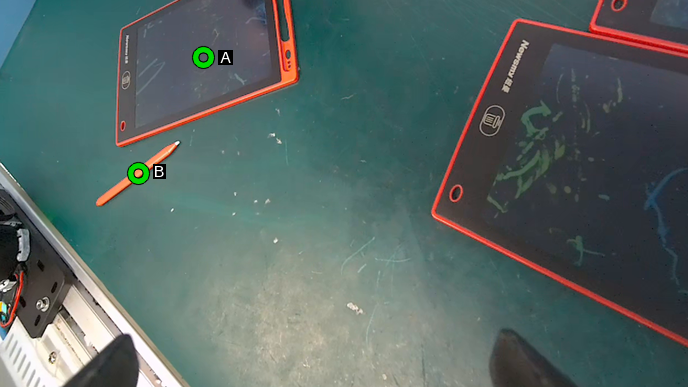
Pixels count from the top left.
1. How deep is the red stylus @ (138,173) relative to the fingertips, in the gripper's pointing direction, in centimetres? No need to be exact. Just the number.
27
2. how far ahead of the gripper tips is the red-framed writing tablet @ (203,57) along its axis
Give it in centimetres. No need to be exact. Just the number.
33
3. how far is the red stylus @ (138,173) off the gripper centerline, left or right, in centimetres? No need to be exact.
left 18
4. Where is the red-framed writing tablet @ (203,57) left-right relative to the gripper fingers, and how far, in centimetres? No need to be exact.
left 12
